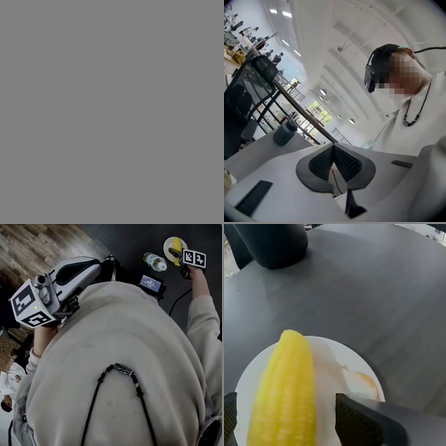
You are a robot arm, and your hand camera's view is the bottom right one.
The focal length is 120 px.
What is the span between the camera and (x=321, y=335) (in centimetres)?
14.4

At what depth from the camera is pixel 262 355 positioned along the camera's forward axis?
0.12 m

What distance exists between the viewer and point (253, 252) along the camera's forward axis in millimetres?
186

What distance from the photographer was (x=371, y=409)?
5.9 cm

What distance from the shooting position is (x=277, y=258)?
20.5cm

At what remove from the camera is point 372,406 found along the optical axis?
0.206 ft
